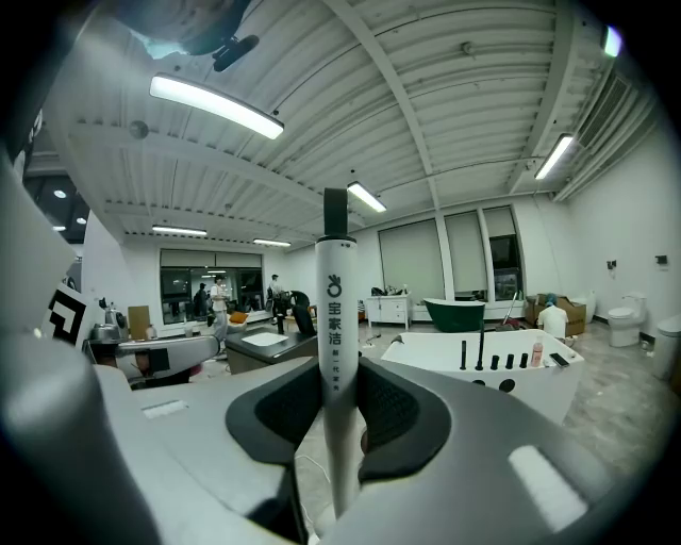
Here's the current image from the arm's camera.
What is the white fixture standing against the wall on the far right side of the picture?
It is a white toilet.
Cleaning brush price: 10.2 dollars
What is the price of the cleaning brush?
10.2 dollars
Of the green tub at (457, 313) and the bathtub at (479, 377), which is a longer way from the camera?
the green tub
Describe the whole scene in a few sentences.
A wide fisheye view shows a large room with white walls, a ribbed white ceiling and long strip lights. A gripper in the foreground holds an upright white object with Chinese writing on it. Behind it are bathroom fixtures, tables, windows and a few people.
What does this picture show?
It shows a gripper holding a white object with Chinese lettering in a large room with bathroom fixtures and a few people in the background.
